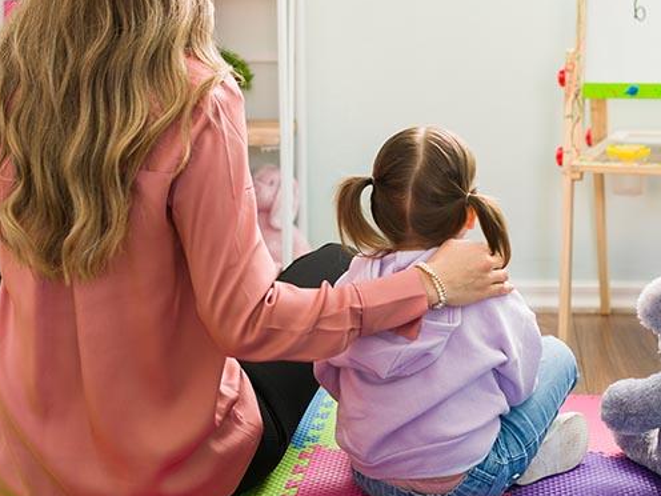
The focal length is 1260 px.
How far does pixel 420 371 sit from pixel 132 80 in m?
0.56

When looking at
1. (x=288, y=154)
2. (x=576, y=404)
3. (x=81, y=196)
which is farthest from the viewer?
(x=288, y=154)

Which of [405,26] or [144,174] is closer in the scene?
[144,174]

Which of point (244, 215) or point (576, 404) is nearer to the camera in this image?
point (244, 215)

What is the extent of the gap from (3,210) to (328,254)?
27.8 inches

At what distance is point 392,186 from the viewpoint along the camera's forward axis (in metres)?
1.76

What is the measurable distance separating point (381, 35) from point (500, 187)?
1.61ft

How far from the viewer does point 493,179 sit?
319 centimetres

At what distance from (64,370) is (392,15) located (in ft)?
5.54

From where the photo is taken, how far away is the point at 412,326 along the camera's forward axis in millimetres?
1724

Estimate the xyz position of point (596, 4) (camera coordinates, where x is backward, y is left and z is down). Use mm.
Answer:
(-2721, -584, -533)

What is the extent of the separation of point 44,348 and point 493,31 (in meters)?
1.75

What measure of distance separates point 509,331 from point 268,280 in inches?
14.7

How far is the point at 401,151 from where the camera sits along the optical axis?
173 cm

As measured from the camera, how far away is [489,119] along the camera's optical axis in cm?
316

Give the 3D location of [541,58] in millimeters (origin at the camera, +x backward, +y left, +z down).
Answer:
(-3115, -529, -475)

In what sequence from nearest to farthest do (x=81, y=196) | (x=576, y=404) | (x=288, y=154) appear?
(x=81, y=196)
(x=576, y=404)
(x=288, y=154)

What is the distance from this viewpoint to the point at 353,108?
3.20 meters

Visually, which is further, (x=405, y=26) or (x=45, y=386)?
(x=405, y=26)

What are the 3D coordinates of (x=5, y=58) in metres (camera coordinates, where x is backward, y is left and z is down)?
(-1.62, 0.42, -0.25)

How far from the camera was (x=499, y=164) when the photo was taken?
10.4 ft

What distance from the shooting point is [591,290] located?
3193 millimetres

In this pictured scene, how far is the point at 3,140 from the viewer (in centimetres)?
161
